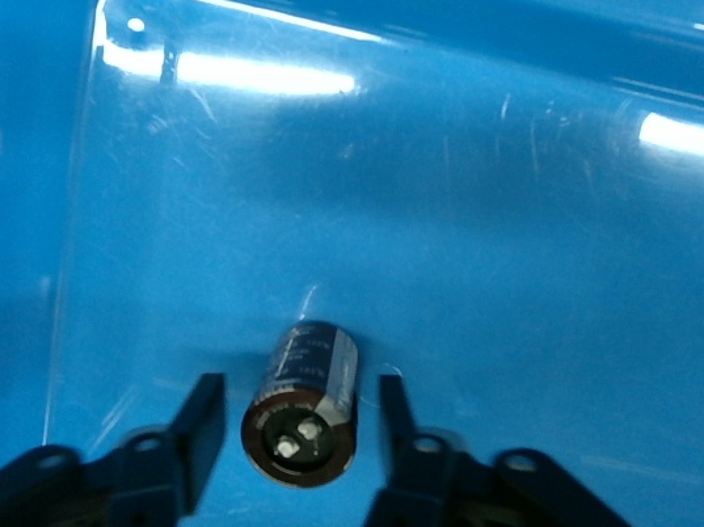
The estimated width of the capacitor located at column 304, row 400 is 0.028 m.
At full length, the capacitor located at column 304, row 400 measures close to 0.051 m.
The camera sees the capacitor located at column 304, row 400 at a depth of 0.131 m.
